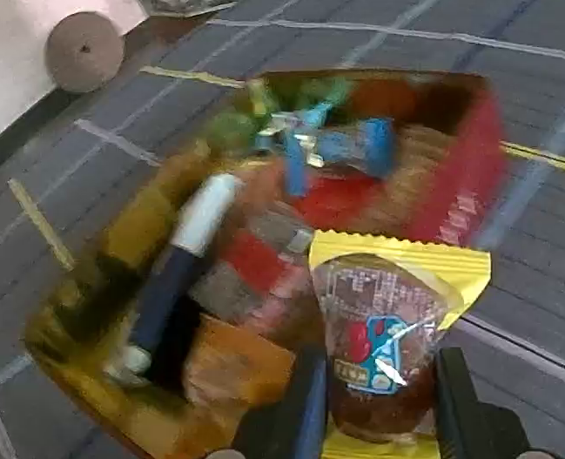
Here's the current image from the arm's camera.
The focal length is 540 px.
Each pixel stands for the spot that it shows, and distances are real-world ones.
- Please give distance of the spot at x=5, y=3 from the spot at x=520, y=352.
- ~3.124 meters
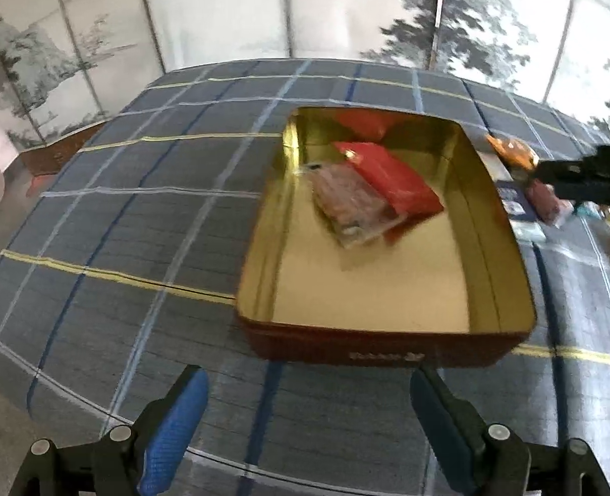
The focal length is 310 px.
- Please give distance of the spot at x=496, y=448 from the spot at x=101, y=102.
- ~1.705 meters
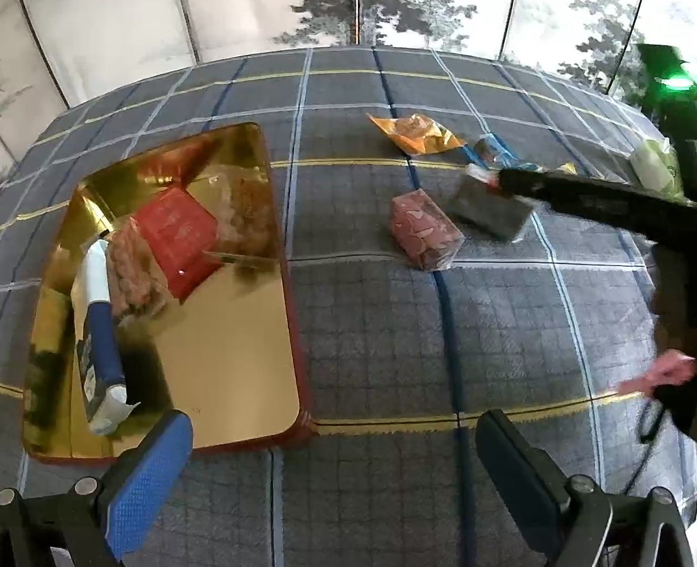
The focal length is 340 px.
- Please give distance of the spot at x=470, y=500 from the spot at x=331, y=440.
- ~0.085 meters
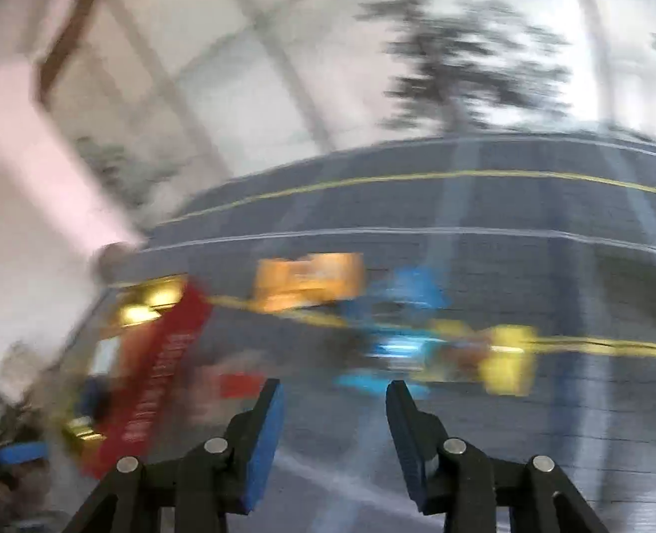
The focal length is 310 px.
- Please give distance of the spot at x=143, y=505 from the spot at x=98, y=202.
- ~3.374 meters
